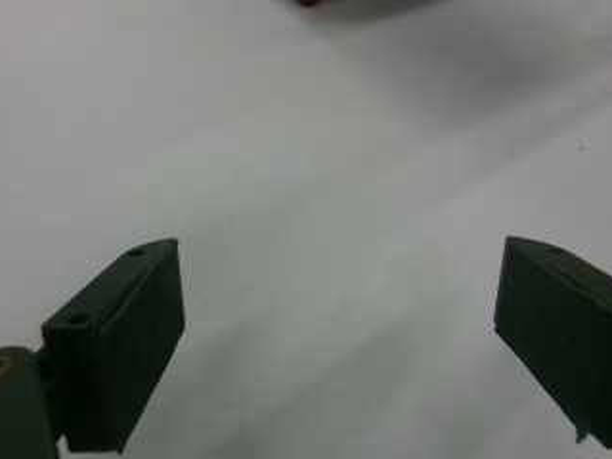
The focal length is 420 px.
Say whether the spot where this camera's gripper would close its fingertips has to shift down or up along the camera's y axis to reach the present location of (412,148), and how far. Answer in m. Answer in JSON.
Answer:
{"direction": "up", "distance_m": 0.040}

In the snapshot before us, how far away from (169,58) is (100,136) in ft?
0.188

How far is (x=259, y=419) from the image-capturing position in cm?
10.8

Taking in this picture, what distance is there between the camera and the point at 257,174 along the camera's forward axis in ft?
0.510

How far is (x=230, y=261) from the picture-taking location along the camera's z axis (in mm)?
134

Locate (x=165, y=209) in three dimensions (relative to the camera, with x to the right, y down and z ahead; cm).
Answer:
(-4.9, -0.7, 14.3)

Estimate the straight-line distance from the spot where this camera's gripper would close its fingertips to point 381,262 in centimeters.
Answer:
3.0

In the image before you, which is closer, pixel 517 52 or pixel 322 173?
pixel 322 173

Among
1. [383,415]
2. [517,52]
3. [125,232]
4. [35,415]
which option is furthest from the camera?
[517,52]

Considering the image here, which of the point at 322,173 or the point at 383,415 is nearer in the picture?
the point at 383,415

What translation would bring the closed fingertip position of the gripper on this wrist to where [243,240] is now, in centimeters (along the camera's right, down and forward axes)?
(-3.1, -0.3, 2.6)

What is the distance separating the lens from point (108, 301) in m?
0.067

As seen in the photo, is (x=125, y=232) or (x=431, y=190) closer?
(x=125, y=232)

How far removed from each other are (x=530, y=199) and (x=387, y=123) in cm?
6.5

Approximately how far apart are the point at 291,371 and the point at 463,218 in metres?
0.084

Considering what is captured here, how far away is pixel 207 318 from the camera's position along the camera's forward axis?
12.2 cm

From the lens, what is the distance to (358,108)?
0.602 feet

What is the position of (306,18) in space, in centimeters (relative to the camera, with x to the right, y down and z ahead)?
(0.0, -11.6, 22.5)

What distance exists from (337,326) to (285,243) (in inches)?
1.29

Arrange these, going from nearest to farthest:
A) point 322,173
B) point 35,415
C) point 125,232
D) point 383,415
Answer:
1. point 35,415
2. point 383,415
3. point 125,232
4. point 322,173

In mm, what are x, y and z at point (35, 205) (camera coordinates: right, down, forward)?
(-92, -8, 140)

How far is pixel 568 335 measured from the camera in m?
0.072

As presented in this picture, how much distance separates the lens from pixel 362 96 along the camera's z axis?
189 mm

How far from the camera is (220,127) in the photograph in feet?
0.554

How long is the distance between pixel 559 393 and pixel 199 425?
0.270ft

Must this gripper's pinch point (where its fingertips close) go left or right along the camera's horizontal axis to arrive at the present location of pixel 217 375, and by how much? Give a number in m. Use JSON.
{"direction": "left", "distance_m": 0.035}

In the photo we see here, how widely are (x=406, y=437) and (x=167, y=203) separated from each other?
0.105 m
